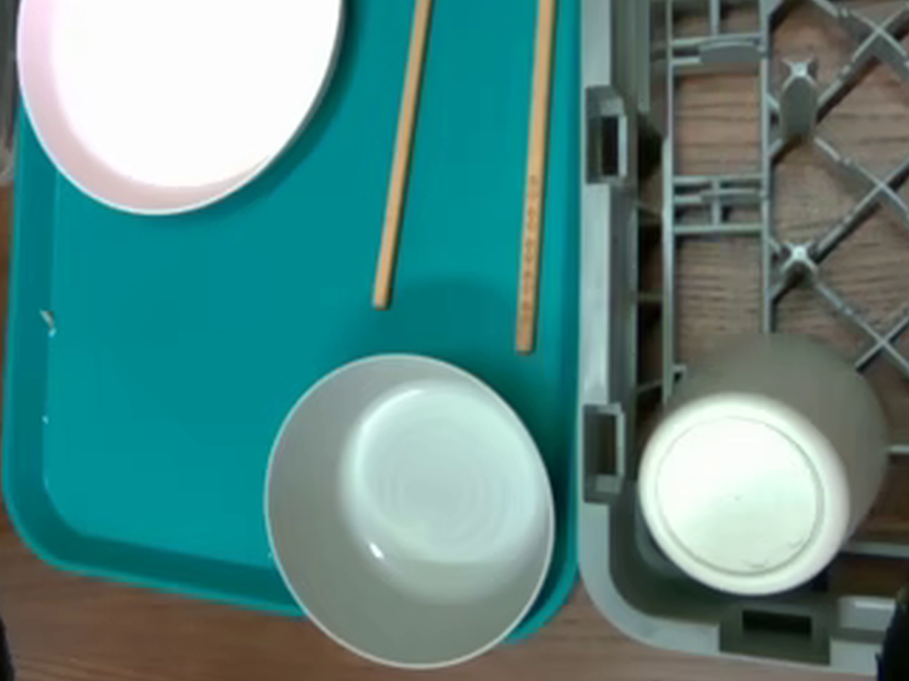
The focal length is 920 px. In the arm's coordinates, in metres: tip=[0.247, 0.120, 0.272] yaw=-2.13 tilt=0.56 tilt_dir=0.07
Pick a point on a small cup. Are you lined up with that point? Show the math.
Small cup: pixel (766, 456)
Where the gripper would land: (655, 431)
Offset right in the image ≈ 0.029 m
Offset up in the image ≈ -0.004 m
Image right, in the arm's axes = (cos(yaw), sin(yaw)) = (cos(-2.13), sin(-2.13)) = (-0.531, -0.848)
Image up, in the arm's axes = (-sin(yaw), cos(yaw)) = (0.848, -0.531)
Move = offset right × image right + offset up × image up = 0.029 × (-0.531, -0.848) + (-0.004) × (0.848, -0.531) = (-0.019, -0.022) m
New position = tip + move = (0.247, 0.120) + (-0.019, -0.022) = (0.228, 0.098) m
Distance to move = √((-0.019)² + (-0.022)²) = 0.029 m
Lined up (within 0.02 m)? 0.029 ≥ 0.02, so no
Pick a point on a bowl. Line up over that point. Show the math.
Bowl: pixel (407, 478)
Where the gripper would land: (655, 431)
Offset right in the image ≈ -0.117 m
Offset up in the image ≈ -0.039 m
Image right, in the arm's axes = (cos(yaw), sin(yaw)) = (cos(-2.13), sin(-2.13)) = (-0.531, -0.848)
Image up, in the arm's axes = (-sin(yaw), cos(yaw)) = (0.848, -0.531)
Move = offset right × image right + offset up × image up = -0.117 × (-0.531, -0.848) + (-0.039) × (0.848, -0.531) = (0.029, 0.120) m
New position = tip + move = (0.247, 0.120) + (0.029, 0.120) = (0.276, 0.240) m
Distance to move = √(0.029² + 0.120²) = 0.123 m
Lined up to begin with (within 0.02 m)? 0.123 ≥ 0.02, so no
